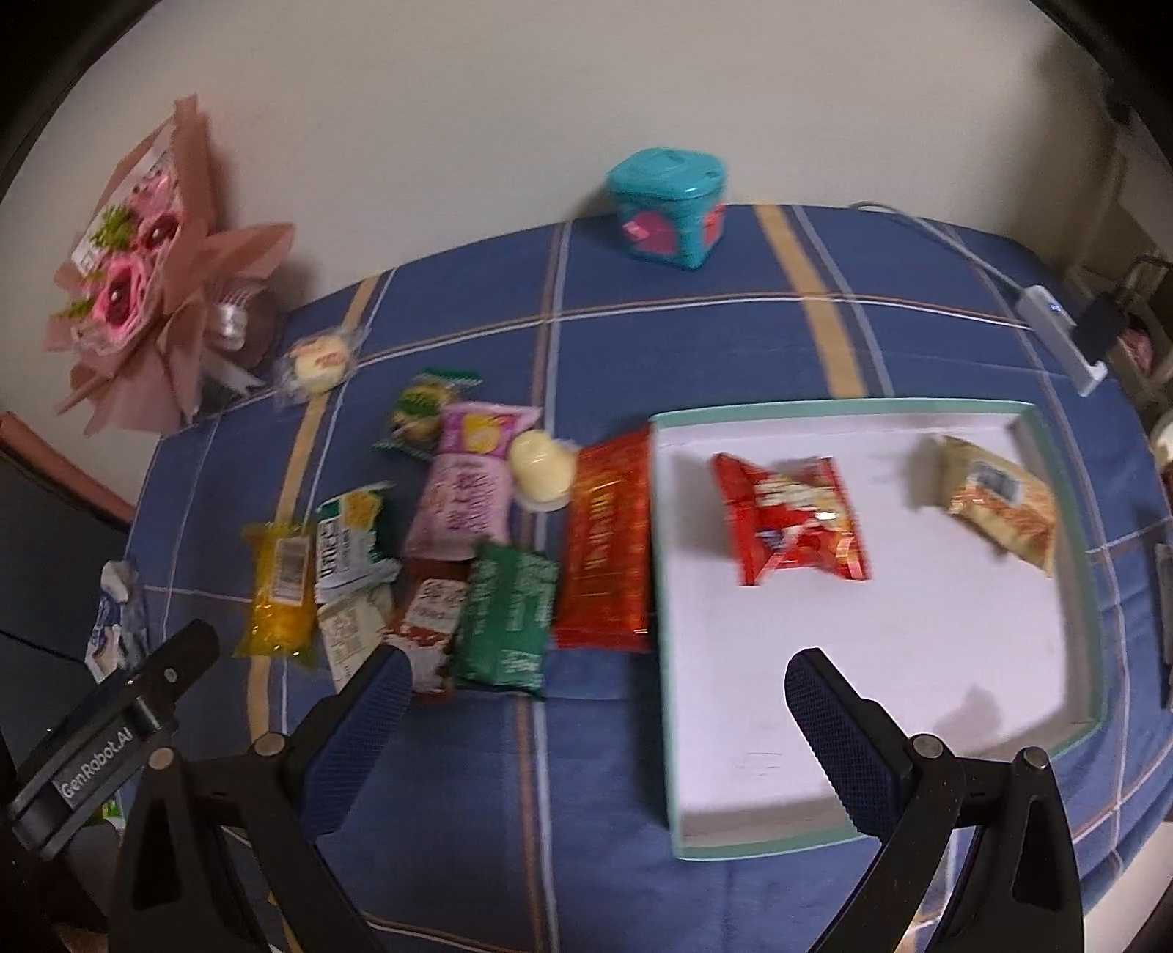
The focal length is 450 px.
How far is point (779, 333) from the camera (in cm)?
28.4
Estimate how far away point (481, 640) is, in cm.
20.8
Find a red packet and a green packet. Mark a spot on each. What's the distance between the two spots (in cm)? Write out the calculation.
Red packet: pixel (605, 567), depth ≈ 22.1 cm
Green packet: pixel (503, 633), depth ≈ 21.4 cm
Difference across the image ≈ 6.0 cm
Depth difference = 22.1 - 21.4 = 0.7 cm
Total distance = sqrt(difference across the image^2 + depth difference^2) = sqrt(6.0^2 + 0.7^2) = 6.0 cm
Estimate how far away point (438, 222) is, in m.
0.376
